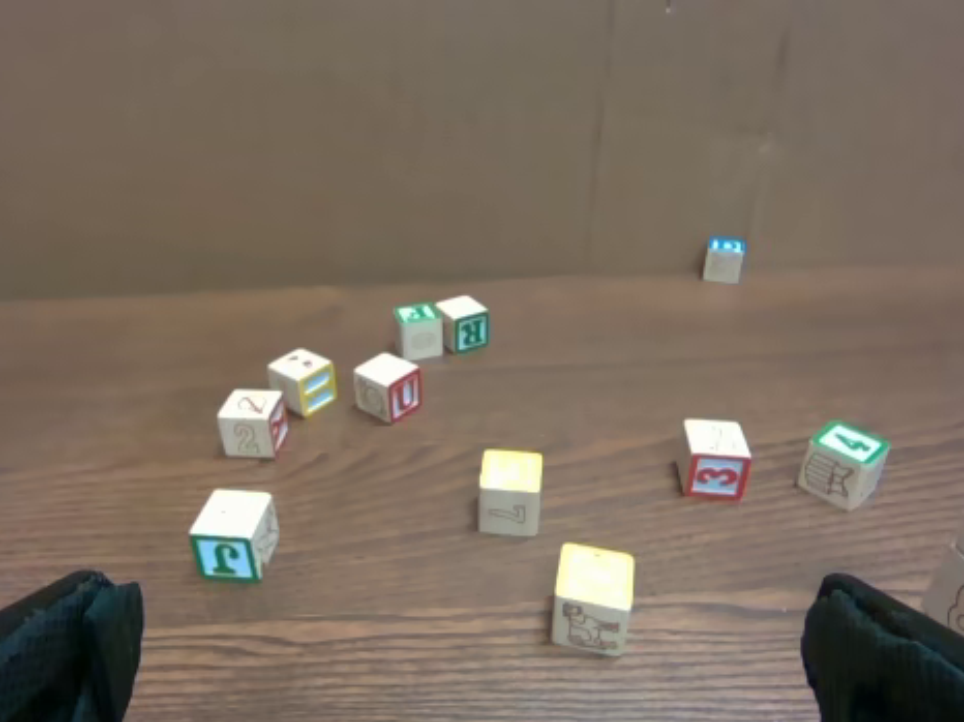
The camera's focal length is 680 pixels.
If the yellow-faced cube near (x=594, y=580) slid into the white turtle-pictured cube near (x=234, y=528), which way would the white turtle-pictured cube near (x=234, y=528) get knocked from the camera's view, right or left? left
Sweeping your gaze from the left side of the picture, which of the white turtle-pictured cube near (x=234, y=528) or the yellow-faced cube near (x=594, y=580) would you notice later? the yellow-faced cube
